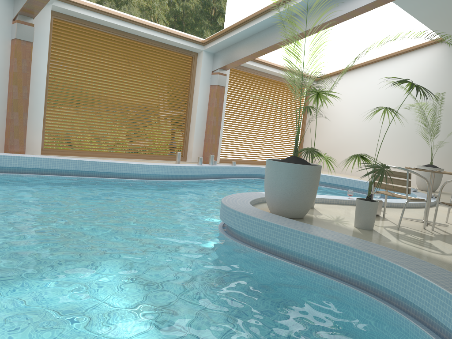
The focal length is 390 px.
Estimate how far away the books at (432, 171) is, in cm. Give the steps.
Opposite edges: (422, 170), (446, 171)
Real span ≈ 32.5 cm
Span in pixels = √((446 - 422)² + (171 - 170)²) = 24 px
Depth = focal length · real span / span in pixels = 390 · 32.5 / 24 = 528.1 cm
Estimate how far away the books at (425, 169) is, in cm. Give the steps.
Opposite edges: (410, 168), (437, 170)
Real span ≈ 36.6 cm
Span in pixels = √((437 - 410)² + (170 - 168)²) = 27 px
Depth = focal length · real span / span in pixels = 390 · 36.6 / 27 = 528.7 cm
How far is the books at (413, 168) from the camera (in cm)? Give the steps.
Opposite edges: (404, 167), (421, 168)
Real span ≈ 23.6 cm
Span in pixels = √((421 - 404)² + (168 - 167)²) = 17 px
Depth = focal length · real span / span in pixels = 390 · 23.6 / 17 = 541.4 cm
